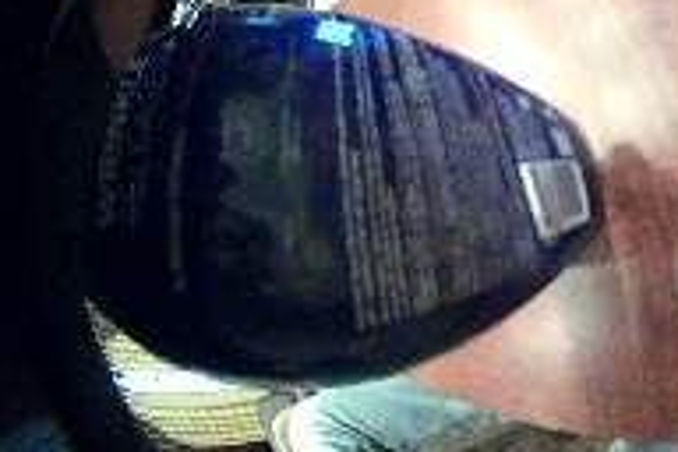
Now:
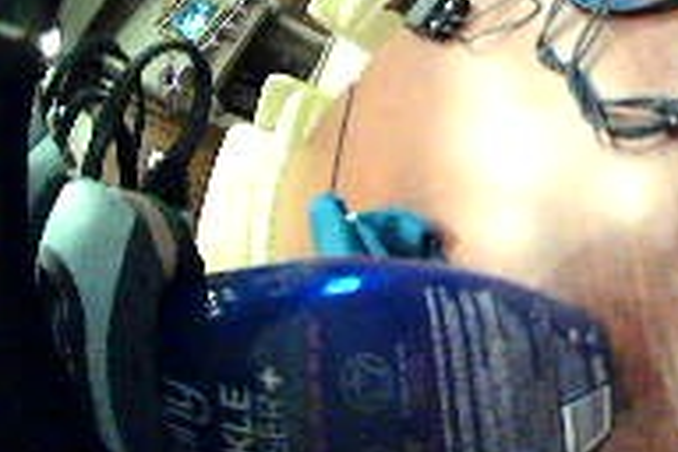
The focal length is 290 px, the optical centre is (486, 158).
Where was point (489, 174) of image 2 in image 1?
[451, 22]
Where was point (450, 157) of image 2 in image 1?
[420, 23]
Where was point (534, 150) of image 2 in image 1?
out of view
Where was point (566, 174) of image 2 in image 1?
out of view
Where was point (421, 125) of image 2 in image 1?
[396, 9]
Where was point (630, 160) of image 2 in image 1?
out of view
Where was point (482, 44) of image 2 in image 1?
out of view
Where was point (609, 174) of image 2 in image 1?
out of view
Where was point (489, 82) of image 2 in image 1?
out of view
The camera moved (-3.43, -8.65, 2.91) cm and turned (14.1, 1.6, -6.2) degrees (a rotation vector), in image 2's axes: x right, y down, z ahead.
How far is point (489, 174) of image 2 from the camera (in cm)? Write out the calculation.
Match in image 1: (451, 22)
Lens distortion: too large to triangulate
Depth by eye: about 26.7 cm
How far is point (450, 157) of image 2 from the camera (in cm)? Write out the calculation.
Match in image 1: (420, 23)
Lens distortion: too large to triangulate
Depth by eye: about 31.5 cm
